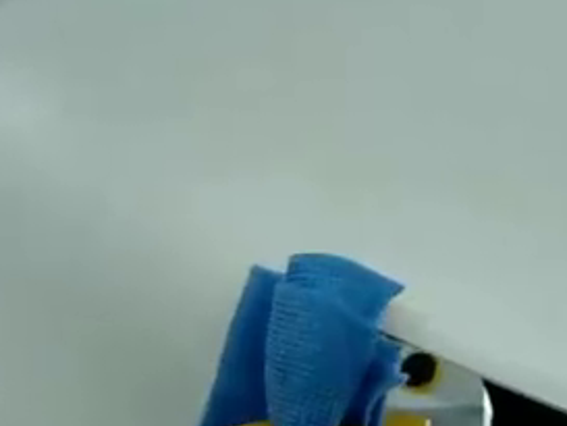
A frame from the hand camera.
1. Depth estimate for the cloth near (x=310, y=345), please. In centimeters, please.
10.4
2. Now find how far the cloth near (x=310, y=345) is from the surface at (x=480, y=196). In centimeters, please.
8.5
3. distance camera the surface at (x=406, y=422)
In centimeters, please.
10.7
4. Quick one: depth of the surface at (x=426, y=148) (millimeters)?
157
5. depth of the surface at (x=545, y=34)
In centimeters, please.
15.9
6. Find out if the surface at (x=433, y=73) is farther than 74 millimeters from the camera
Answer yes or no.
Yes
